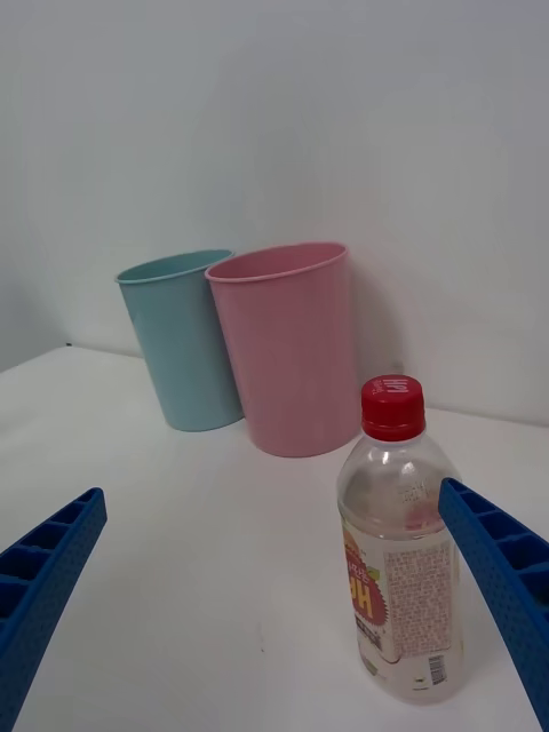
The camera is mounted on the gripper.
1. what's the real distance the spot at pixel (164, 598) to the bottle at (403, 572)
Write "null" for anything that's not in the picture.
I get 9.4 inches.
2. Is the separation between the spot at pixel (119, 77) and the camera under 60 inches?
yes
